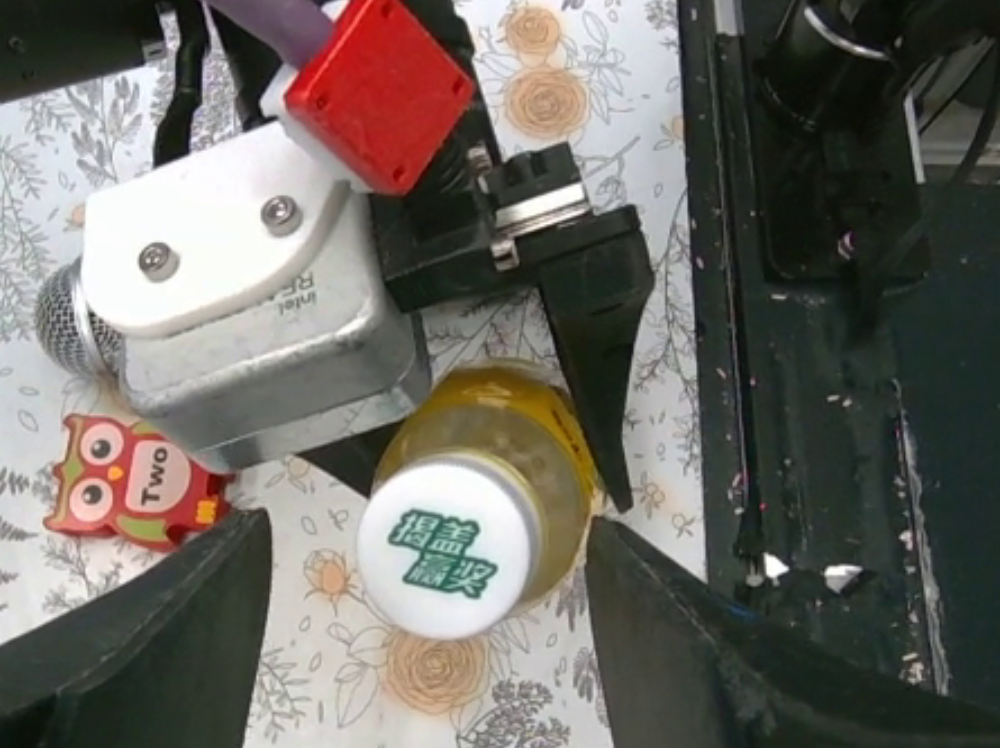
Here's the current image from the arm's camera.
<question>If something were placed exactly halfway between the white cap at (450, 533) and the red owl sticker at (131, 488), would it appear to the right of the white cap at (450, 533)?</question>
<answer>No.</answer>
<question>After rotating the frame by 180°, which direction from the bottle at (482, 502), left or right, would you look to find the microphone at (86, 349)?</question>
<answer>Right.</answer>
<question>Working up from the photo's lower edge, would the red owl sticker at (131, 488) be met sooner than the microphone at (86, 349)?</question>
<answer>Yes.</answer>
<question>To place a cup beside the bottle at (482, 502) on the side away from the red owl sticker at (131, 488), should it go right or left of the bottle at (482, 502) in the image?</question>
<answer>Right.</answer>
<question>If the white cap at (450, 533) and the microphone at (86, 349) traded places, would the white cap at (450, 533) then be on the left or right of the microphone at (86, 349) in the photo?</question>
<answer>Left.</answer>
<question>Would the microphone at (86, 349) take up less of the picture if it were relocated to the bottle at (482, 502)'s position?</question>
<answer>No.</answer>
